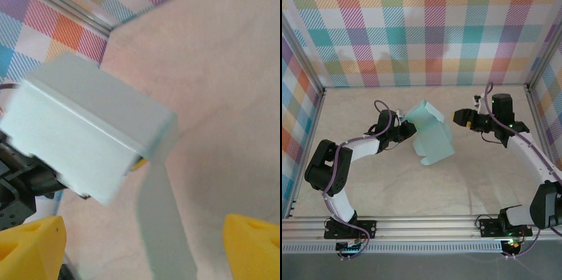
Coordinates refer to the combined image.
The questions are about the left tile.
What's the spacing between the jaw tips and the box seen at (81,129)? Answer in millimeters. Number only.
75
